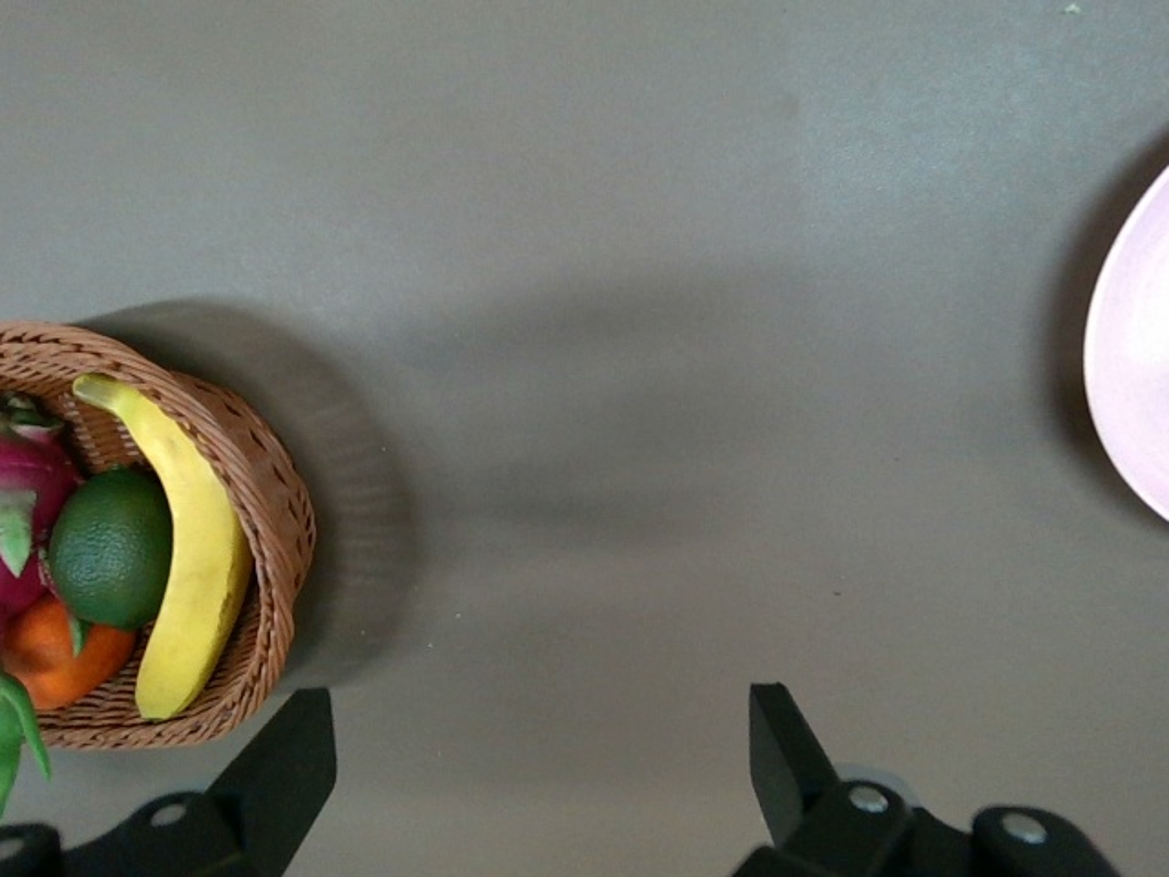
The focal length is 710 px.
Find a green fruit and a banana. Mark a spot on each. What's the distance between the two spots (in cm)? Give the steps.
Green fruit: at (112, 530), depth ≈ 36.4 cm
Banana: at (212, 556), depth ≈ 36.5 cm
Offset across the image ≈ 5.4 cm
Depth offset = 36.5 − 36.4 = 0.1 cm
Distance = √(offset across the image² + depth offset²) = √(5.4² + 0.1²) = 5.4 cm
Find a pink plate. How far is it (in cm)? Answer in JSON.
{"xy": [1126, 338], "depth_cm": 27.8}
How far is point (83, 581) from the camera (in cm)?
36.3
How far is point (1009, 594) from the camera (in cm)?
33.1
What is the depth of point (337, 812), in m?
0.477
